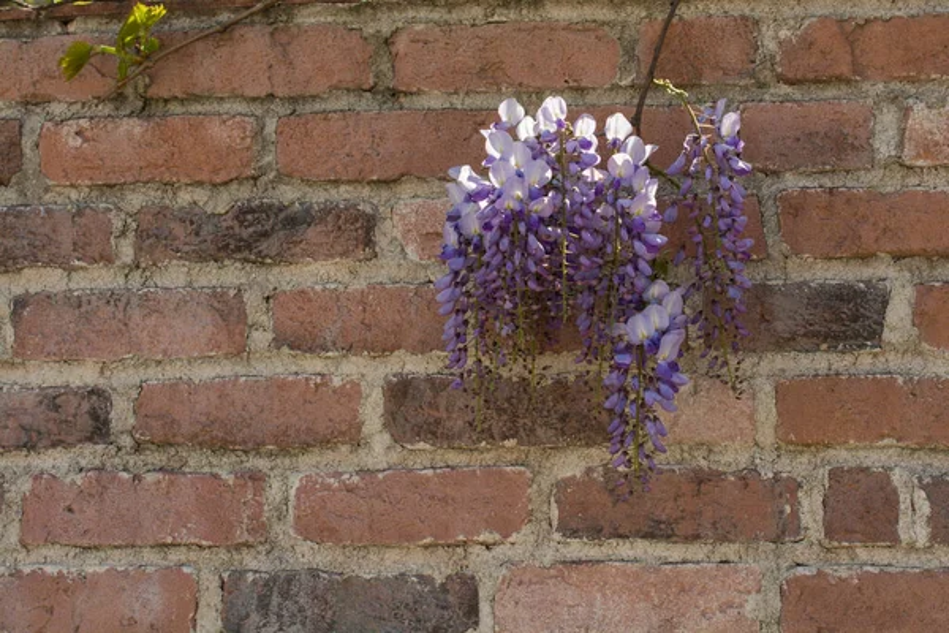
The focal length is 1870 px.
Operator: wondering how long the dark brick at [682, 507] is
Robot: The estimate for the length of the dark brick at [682, 507] is 0.21 m.
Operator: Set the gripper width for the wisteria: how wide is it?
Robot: The real-world width of the wisteria is close to 0.27 m.
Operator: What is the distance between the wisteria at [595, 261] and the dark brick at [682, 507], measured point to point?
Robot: The dark brick at [682, 507] lies at a distance from the wisteria at [595, 261] of about 0.25 m.
